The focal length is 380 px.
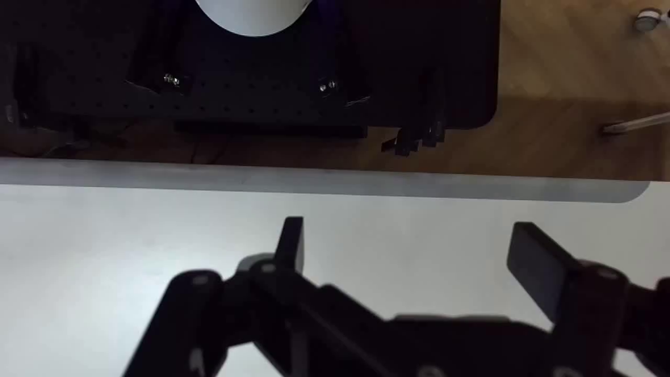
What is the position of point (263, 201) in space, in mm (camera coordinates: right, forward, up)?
(-102, 526, -15)

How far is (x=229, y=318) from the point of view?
11.2 centimetres

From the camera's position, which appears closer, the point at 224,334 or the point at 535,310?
the point at 224,334

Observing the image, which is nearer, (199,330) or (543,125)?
(199,330)

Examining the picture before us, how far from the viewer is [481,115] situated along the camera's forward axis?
563 millimetres

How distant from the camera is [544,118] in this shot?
1475 millimetres

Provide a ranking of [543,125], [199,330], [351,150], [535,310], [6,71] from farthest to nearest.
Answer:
1. [543,125]
2. [351,150]
3. [535,310]
4. [6,71]
5. [199,330]

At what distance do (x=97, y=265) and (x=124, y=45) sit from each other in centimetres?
29.0

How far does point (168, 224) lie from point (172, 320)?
46.2 centimetres

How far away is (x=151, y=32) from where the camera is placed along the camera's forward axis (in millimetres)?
490

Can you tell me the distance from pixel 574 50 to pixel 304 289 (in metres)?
1.751

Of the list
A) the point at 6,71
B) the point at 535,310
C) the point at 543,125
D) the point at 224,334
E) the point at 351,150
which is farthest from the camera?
the point at 543,125

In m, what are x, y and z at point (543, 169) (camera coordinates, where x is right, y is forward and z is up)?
(0.791, 1.482, 0.079)

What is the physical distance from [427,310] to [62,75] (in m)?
0.587

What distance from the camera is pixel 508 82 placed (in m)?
1.450

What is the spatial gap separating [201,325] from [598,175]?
176.4 centimetres

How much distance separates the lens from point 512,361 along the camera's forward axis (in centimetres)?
8.3

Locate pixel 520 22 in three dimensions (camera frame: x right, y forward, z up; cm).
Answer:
(68.6, 144.7, 63.1)

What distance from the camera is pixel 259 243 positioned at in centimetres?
52.9

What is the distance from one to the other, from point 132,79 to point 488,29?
48.9 cm

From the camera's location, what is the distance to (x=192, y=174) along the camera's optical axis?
0.530 m

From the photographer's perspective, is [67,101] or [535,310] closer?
[67,101]

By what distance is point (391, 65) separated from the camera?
542 mm
